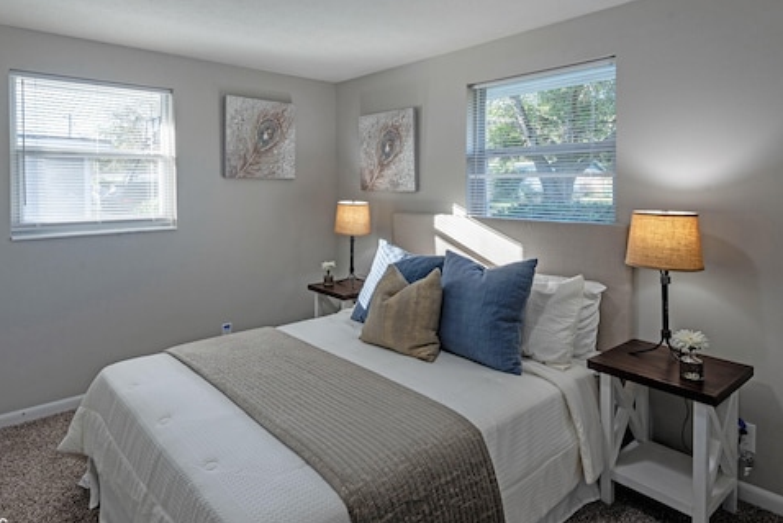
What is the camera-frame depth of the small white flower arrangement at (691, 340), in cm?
200.8
